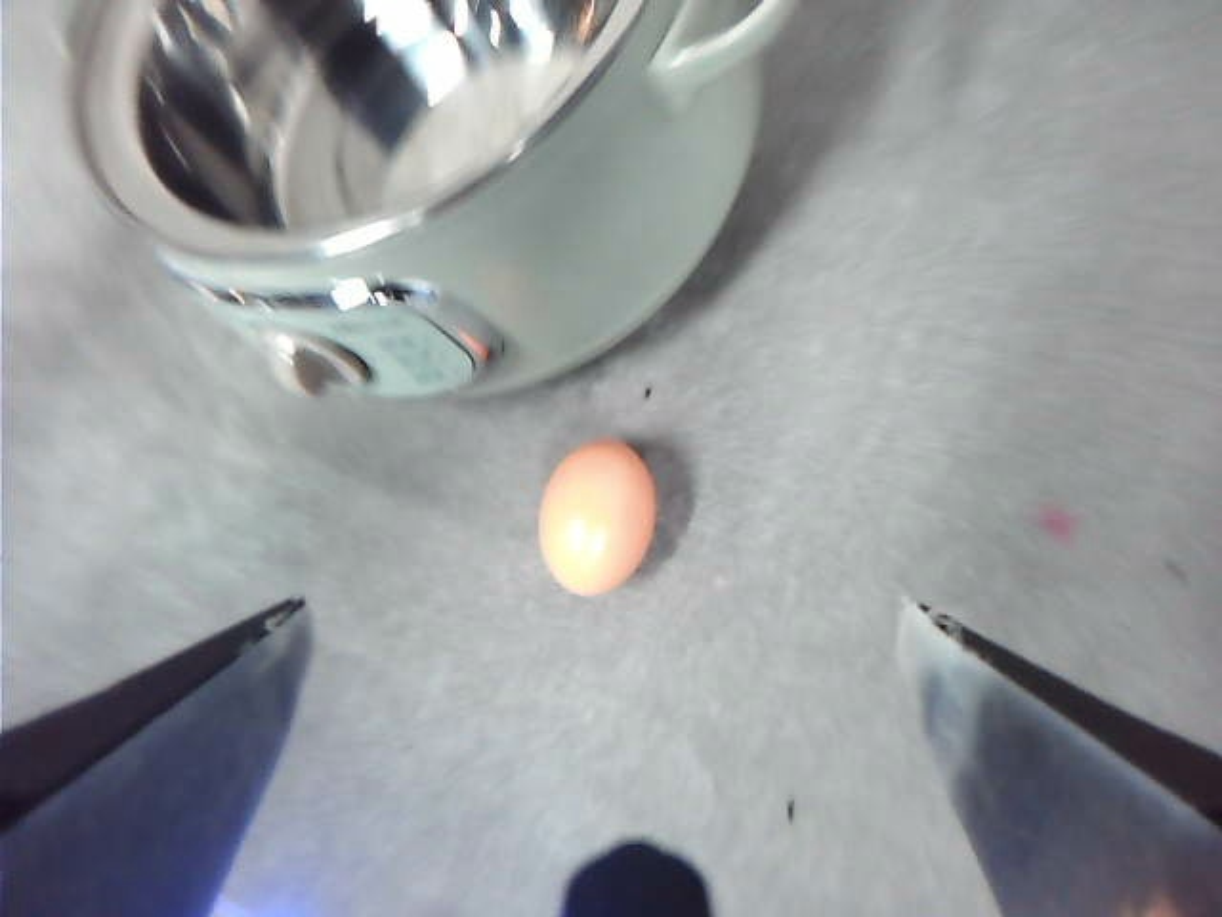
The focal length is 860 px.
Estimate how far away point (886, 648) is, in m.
0.300
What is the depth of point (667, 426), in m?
0.350
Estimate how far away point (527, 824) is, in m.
0.318
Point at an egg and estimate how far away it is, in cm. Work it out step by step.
Position in the image: (600, 497)
Endpoints: (597, 442), (597, 595)
Size in pixels = 595 - 442 = 153 px
Real size ≈ 5.7 cm
Distance from the camera = focal length * real size / size in pixels = 860 * 5.7 / 153 = 32.0 cm
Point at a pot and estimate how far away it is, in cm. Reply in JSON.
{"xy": [443, 195], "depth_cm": 24.5}
